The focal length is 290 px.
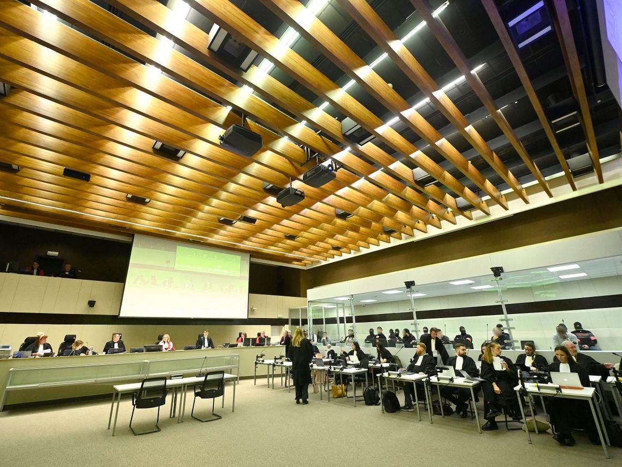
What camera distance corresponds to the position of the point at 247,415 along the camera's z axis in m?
5.63

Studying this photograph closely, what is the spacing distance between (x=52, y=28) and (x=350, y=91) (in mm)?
3570

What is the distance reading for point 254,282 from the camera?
14016 mm

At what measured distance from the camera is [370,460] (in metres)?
3.45

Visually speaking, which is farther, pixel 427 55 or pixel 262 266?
pixel 262 266

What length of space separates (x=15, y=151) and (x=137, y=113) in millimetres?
2803

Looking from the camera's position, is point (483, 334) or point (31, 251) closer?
point (483, 334)

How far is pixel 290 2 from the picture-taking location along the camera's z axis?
2.81 metres

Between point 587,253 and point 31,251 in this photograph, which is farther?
point 31,251

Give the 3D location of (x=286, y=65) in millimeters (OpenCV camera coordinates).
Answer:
(-276, -1922, 3309)

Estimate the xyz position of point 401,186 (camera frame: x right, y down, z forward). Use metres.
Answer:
(2.08, -1.07, 6.57)

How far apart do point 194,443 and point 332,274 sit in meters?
9.57

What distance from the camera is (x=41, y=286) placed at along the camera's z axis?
8.75 metres

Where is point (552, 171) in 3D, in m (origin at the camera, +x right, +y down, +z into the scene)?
(5.79, -1.48, 6.80)

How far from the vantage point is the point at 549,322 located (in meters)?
6.29

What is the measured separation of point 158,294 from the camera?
9.56 metres

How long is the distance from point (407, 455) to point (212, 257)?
9.17 metres

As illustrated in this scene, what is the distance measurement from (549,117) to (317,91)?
422 centimetres

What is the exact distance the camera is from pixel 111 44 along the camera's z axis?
124 inches

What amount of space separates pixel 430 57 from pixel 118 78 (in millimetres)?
4036

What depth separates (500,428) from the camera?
4.49 meters

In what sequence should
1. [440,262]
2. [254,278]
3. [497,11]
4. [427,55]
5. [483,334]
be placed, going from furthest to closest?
[254,278]
[440,262]
[483,334]
[427,55]
[497,11]

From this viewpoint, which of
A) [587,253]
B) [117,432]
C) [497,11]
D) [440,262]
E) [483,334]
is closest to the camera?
[497,11]
